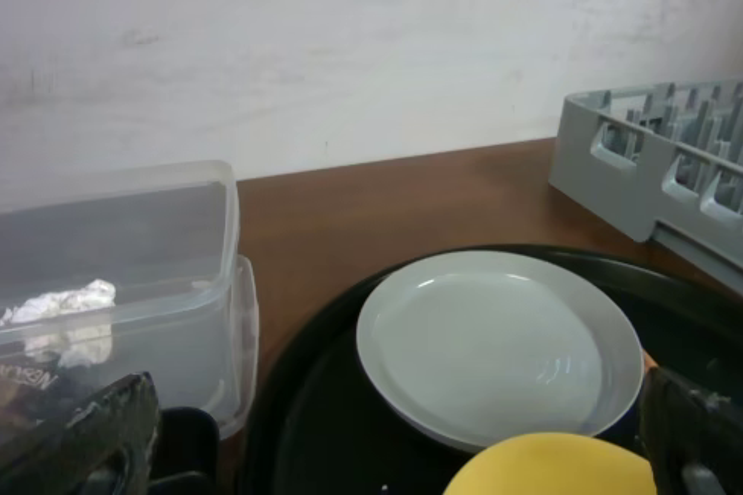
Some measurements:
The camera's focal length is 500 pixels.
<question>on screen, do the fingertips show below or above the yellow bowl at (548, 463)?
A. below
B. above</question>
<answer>B</answer>
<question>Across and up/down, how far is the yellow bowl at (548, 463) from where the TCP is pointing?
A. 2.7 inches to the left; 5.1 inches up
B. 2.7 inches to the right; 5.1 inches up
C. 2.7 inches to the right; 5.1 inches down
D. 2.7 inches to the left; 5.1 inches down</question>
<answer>C</answer>
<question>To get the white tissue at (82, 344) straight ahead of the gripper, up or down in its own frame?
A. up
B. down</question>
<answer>B</answer>
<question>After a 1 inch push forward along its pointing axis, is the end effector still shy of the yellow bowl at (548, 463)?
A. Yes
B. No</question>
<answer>A</answer>
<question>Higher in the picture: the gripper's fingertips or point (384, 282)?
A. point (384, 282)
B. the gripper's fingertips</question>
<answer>A</answer>
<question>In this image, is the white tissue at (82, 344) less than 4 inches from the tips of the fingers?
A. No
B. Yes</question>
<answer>A</answer>
